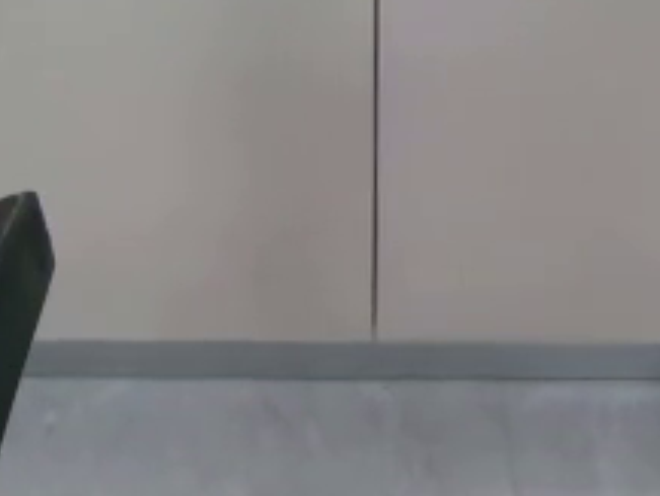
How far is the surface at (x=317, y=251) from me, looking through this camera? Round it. 29 inches
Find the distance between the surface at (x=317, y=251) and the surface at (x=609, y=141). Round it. 9 inches
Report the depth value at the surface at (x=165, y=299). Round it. 30 inches
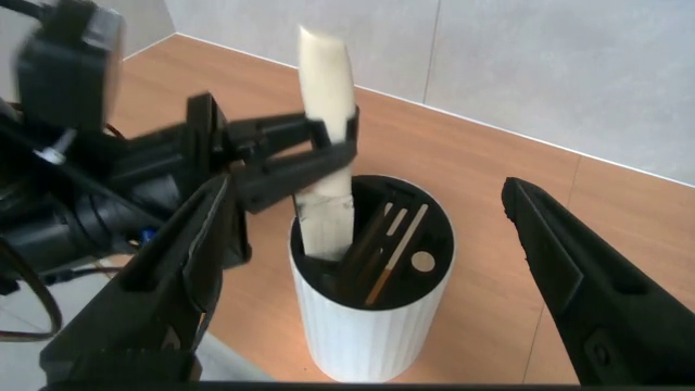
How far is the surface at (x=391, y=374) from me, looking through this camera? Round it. 15 inches
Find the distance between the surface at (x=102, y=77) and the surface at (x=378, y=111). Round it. 23 inches
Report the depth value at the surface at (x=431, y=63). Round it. 25 inches
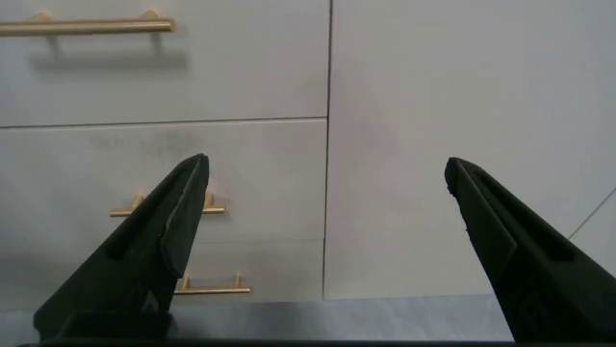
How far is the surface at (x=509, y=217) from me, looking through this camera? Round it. 4 inches
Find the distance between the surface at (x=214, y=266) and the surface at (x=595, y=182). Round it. 22 inches
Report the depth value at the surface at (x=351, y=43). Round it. 10 inches
